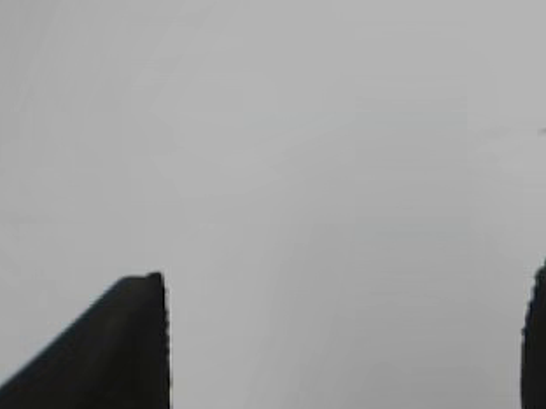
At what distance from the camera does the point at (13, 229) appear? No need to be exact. 13 inches
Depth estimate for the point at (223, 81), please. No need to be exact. 14 inches
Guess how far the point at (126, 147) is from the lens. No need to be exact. 14 inches
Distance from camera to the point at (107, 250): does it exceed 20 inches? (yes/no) no
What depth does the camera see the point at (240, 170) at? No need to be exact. 13 inches
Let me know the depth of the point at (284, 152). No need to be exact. 13 inches
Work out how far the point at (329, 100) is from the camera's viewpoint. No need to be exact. 14 inches
